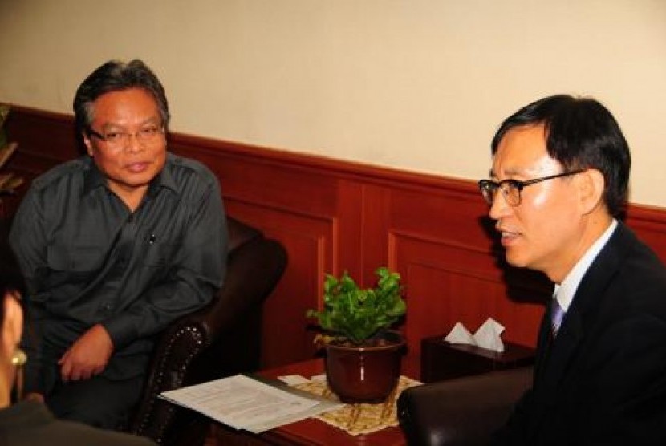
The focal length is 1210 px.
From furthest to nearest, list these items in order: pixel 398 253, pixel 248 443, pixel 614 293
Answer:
1. pixel 398 253
2. pixel 248 443
3. pixel 614 293

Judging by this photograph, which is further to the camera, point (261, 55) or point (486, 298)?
point (261, 55)

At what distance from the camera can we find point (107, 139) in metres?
4.19

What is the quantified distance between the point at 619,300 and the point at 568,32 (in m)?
1.21

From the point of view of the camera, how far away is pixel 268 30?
470 centimetres

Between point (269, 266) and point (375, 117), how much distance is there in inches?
25.9

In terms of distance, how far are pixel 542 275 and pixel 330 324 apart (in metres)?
0.71

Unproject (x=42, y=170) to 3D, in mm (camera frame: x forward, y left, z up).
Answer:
(6133, 1472, 266)

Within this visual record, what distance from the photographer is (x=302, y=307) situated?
4758 millimetres

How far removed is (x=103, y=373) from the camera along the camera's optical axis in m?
4.16

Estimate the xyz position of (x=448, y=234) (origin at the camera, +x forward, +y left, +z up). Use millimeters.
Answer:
(4109, -390, -39)

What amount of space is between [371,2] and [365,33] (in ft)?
0.37

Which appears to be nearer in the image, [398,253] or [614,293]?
[614,293]

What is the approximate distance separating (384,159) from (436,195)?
28cm

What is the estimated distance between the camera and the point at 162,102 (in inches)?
168

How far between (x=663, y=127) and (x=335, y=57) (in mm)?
1379

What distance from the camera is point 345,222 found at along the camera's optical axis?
4488mm

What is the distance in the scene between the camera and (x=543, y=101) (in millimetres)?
2963

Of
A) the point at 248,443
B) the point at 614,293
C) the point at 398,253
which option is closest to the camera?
the point at 614,293

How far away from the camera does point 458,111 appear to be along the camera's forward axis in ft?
13.1

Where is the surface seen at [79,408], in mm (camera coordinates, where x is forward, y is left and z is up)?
(3939, 823, -604)

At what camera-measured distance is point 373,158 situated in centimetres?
434

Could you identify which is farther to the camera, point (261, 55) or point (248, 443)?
point (261, 55)
